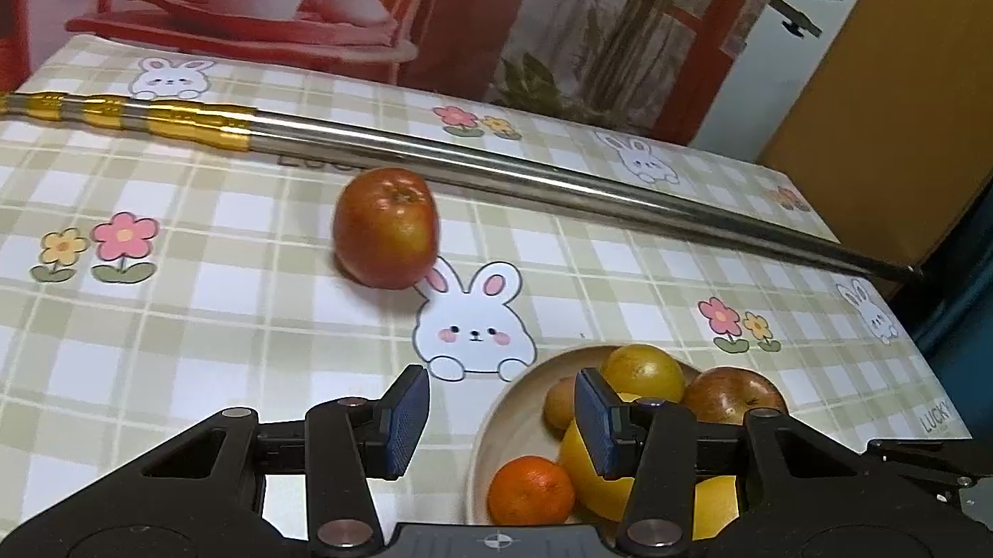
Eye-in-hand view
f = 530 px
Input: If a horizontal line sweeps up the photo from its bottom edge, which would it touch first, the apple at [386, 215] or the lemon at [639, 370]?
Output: the lemon
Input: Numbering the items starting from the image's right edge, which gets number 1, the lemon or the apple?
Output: the lemon
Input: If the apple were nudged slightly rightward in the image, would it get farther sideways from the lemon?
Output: no
